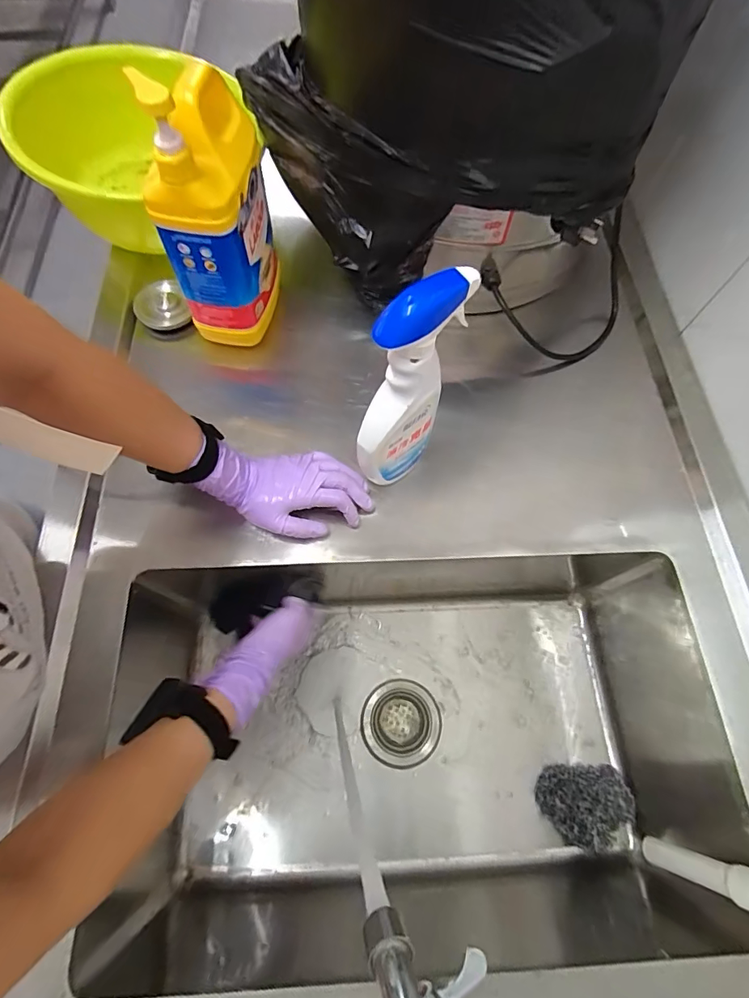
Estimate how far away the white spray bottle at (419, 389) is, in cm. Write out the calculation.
Edge pixels: (450, 267), (378, 485)
True size ≈ 22.3 cm
Size in the image = √((450 - 378)² + (485 - 267)²) = 230 px
Focal length ≈ 460 px
Depth = focal length × true size / size in the image = 460 × 22.3 / 230 = 44.6 cm
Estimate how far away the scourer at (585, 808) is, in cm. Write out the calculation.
Edge pixels: (536, 804), (635, 804)
True size ≈ 13.3 cm
Size in the image = 635 - 536 = 99 px
Depth = focal length × true size / size in the image = 460 × 13.3 / 99 = 61.8 cm
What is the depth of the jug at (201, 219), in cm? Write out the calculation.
Edge pixels: (190, 58), (234, 347)
True size ≈ 33.7 cm
Size in the image = √((234 - 190)² + (347 - 58)²) = 292 px
Depth = focal length × true size / size in the image = 460 × 33.7 / 292 = 53.1 cm
